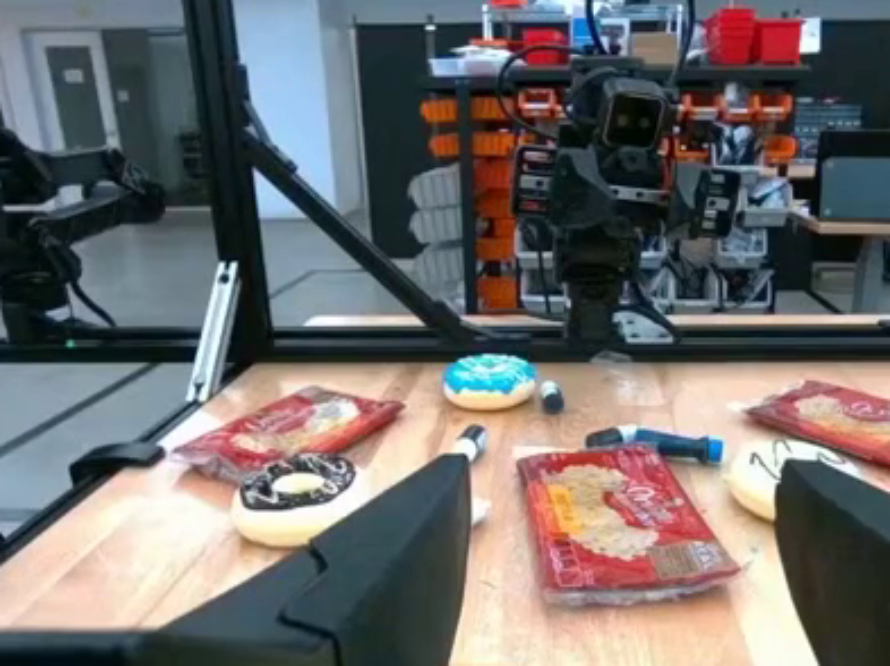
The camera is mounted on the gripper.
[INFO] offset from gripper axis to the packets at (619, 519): Right by 0.03 m; down by 0.19 m.
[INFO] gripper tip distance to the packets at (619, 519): 0.33 m.
